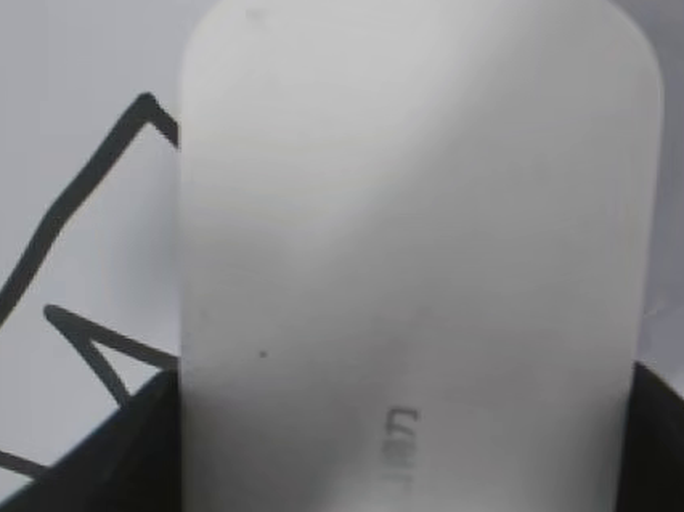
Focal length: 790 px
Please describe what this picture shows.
A pale object with rounded corners fills the centre of the view, between dark gripper parts at the lower edges, in front of a whitish surface marked with dark hand-drawn lines.

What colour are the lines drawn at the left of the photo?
Black or dark grey

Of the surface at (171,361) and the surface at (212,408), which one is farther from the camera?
the surface at (171,361)

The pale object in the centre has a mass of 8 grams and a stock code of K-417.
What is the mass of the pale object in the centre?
The pale object in the centre has a mass of 8 grams.

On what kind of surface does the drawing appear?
A smooth, whitish surface resembling a whiteboard

